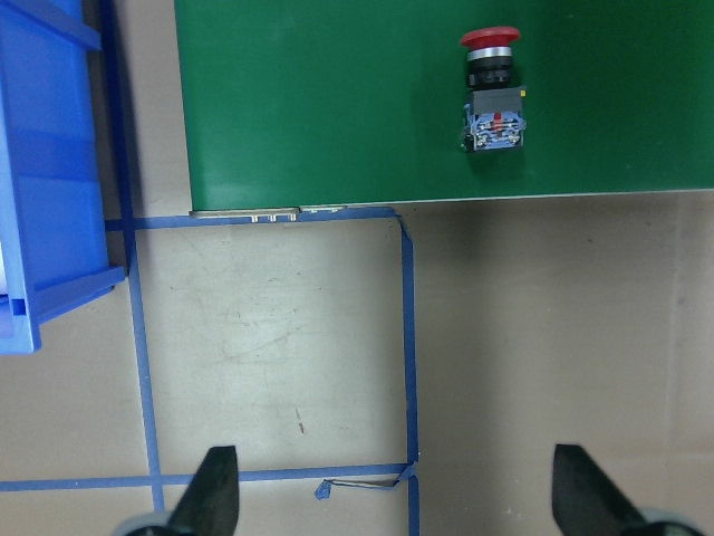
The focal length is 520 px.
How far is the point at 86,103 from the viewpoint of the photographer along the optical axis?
41.5 centimetres

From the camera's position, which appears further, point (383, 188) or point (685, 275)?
point (685, 275)

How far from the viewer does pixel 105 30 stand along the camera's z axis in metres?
0.420

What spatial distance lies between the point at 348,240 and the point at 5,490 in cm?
39.7

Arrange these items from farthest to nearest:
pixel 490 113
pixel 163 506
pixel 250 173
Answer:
pixel 163 506 → pixel 250 173 → pixel 490 113

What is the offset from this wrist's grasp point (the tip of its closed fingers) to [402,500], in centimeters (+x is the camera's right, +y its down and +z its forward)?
(2.7, 16.0, 32.8)

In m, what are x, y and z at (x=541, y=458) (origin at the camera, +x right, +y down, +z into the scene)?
(0.170, 0.176, 0.484)

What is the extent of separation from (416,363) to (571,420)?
0.155 m

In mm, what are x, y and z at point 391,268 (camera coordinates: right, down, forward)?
(27, -1, 454)

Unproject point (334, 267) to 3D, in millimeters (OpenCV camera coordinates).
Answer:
(-23, -2, 453)

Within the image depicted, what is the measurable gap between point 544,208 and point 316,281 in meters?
0.209

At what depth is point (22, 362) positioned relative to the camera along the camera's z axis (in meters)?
0.461

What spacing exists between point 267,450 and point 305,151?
27.7cm

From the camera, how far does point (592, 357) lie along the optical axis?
1.541 ft

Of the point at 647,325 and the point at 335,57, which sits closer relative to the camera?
the point at 335,57

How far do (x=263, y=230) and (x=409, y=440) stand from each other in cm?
23.4

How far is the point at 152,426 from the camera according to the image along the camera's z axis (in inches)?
18.59

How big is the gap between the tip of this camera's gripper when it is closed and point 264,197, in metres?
0.257

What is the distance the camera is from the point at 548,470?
19.13 inches

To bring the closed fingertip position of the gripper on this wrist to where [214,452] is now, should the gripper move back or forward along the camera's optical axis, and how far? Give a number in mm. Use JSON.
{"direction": "back", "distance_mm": 21}

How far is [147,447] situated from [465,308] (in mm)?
317

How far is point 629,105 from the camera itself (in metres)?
0.372

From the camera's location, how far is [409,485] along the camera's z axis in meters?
0.486

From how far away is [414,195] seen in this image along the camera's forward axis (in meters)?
0.378

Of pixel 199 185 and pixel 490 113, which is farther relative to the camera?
pixel 199 185

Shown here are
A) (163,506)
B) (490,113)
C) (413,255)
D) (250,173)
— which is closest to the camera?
(490,113)

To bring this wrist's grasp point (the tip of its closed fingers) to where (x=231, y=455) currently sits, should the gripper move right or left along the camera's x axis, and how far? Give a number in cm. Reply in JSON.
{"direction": "left", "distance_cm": 4.7}
